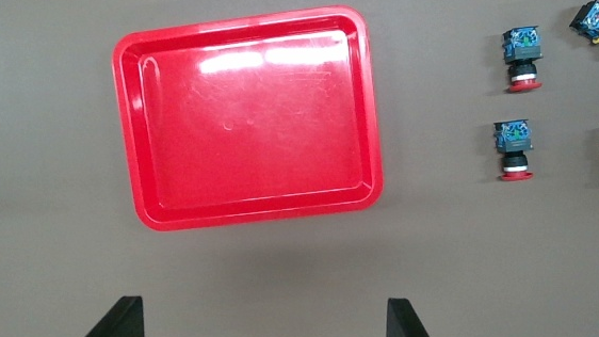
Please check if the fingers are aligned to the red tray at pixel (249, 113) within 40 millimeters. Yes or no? No
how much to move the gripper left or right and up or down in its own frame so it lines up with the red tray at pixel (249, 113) 48 millimeters left and 77 millimeters up
